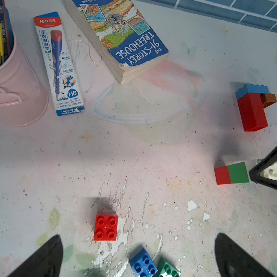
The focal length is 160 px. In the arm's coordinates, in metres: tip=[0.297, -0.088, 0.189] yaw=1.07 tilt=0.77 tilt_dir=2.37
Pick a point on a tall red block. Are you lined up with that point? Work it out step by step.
Tall red block: pixel (251, 112)
Going straight down, the gripper lands at: (112, 208)
Gap right in the picture ≈ 0.296 m
Gap up in the picture ≈ 0.186 m
Picture right, in the arm's axes = (cos(yaw), sin(yaw)) = (cos(1.07), sin(1.07)) = (0.480, 0.877)
Picture up, in the arm's axes = (-sin(yaw), cos(yaw)) = (-0.877, 0.480)
Move = gap right × picture right + gap up × picture up = 0.296 × (0.480, 0.877) + 0.186 × (-0.877, 0.480) = (-0.021, 0.349) m
New position = tip + move = (0.297, -0.088) + (-0.021, 0.349) = (0.276, 0.261) m
Length of the move = √((-0.021)² + 0.349²) = 0.350 m
Lined up (within 0.02 m)? 0.350 ≥ 0.02, so no
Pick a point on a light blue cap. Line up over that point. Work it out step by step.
Light blue cap: pixel (252, 90)
Going straight down, the gripper lands at: (112, 208)
Gap right in the picture ≈ 0.306 m
Gap up in the picture ≈ 0.237 m
Picture right, in the arm's axes = (cos(yaw), sin(yaw)) = (cos(1.07), sin(1.07)) = (0.480, 0.877)
Picture up, in the arm's axes = (-sin(yaw), cos(yaw)) = (-0.877, 0.480)
Move = gap right × picture right + gap up × picture up = 0.306 × (0.480, 0.877) + 0.237 × (-0.877, 0.480) = (-0.061, 0.382) m
New position = tip + move = (0.297, -0.088) + (-0.061, 0.382) = (0.236, 0.294) m
Length of the move = √((-0.061)² + 0.382²) = 0.387 m
Lined up already (within 0.02 m)? 0.387 ≥ 0.02, so no
